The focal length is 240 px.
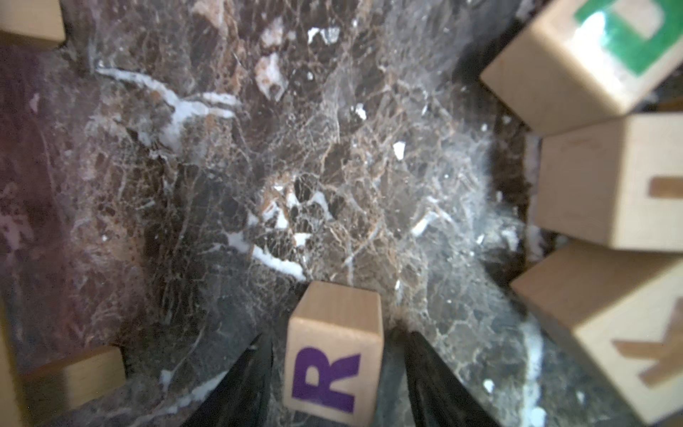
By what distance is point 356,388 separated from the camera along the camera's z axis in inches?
2.85

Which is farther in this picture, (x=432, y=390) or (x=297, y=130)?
(x=297, y=130)

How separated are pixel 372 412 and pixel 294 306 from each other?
0.047m

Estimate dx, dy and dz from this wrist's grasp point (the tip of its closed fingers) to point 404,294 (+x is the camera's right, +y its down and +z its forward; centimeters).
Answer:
(2.8, -1.7, 0.2)

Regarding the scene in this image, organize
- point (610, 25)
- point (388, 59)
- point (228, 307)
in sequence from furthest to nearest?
point (228, 307)
point (388, 59)
point (610, 25)

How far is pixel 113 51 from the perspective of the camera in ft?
0.352

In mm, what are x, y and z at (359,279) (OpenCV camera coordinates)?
(10, 28, 99)

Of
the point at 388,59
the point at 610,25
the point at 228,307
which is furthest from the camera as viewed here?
the point at 228,307

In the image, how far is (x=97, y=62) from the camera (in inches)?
4.30

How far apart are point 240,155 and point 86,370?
117mm

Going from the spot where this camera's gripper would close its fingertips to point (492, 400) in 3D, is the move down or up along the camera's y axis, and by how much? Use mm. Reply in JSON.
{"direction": "down", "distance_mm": 21}

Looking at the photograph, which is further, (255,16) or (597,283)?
(255,16)

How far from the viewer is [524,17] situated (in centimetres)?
8.1

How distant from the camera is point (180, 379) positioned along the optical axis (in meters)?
0.119

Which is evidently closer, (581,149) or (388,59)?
(581,149)

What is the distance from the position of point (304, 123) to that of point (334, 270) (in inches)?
2.27

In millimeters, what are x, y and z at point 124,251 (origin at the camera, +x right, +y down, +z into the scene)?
(-103, 20, 117)

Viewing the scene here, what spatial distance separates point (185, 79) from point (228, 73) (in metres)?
0.020

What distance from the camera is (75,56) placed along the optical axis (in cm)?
11.1

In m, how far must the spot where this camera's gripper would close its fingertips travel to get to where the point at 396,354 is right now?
0.027

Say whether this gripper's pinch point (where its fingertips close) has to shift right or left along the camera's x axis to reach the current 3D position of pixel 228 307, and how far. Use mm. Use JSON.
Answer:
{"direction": "left", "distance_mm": 50}

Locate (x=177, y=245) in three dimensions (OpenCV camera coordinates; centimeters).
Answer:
(-7.4, 1.7, 11.2)

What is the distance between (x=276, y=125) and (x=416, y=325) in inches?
3.75

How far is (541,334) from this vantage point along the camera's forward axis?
90mm

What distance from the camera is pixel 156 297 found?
0.382 ft

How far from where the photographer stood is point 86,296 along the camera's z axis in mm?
123
